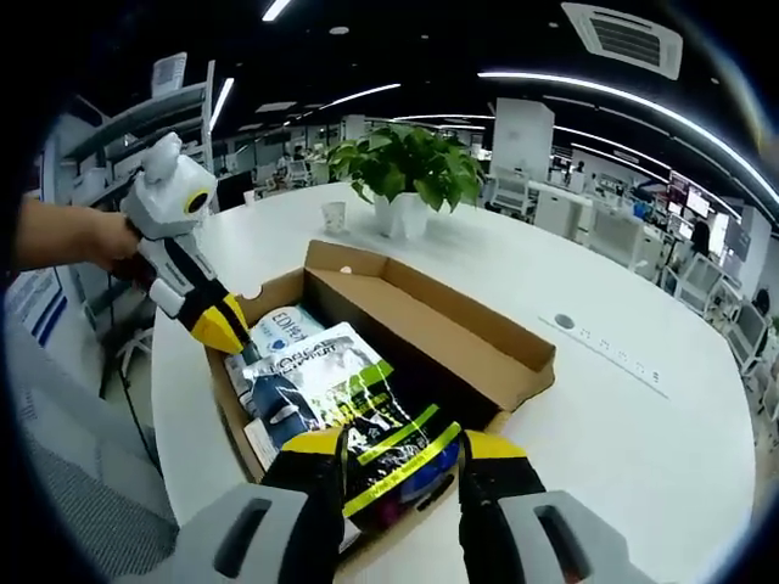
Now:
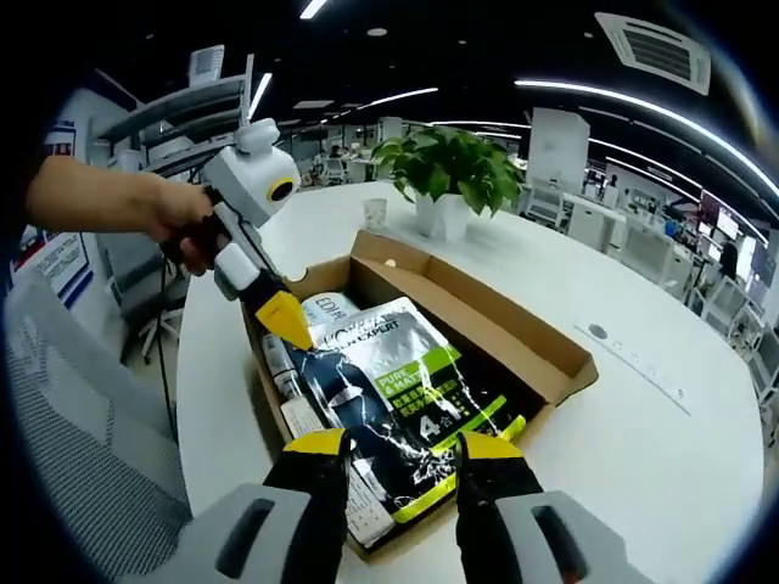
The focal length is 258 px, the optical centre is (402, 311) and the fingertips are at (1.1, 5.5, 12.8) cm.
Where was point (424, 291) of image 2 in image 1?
[377, 298]
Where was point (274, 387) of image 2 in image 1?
[239, 408]
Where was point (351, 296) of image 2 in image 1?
[308, 308]
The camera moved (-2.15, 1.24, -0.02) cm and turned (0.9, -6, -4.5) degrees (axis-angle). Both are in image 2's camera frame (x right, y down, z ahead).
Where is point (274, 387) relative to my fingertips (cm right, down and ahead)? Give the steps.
In image 1: (239, 408)
Lens distortion: too large to triangulate
Depth by eye ≈ 21.1 cm
Right of the camera ≈ -11.9 cm
Down from the camera ≈ 7.0 cm
Offset = (right, down, depth) − fingertips = (-11.9, 7.0, 21.1) − (1.1, 5.5, 12.8) = (-13.0, 1.5, 8.3) cm
Would the fingertips close on that exact spot? no
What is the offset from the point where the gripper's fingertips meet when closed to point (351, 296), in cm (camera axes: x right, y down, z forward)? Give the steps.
In image 1: (308, 308)
Lens distortion: too large to triangulate
Depth by eye ≈ 34.0 cm
Right of the camera = (x − centre x) × depth ÷ focal length = (351 − 402) × 34.0 ÷ 258 = -6.7 cm
Down from the camera = (y − centre y) × depth ÷ focal length = (296 − 311) × 34.0 ÷ 258 = -2.0 cm
Offset = (right, down, depth) − fingertips = (-6.7, -2.0, 34.0) − (1.1, 5.5, 12.8) = (-7.8, -7.5, 21.2) cm
Would the fingertips close on that exact spot? no
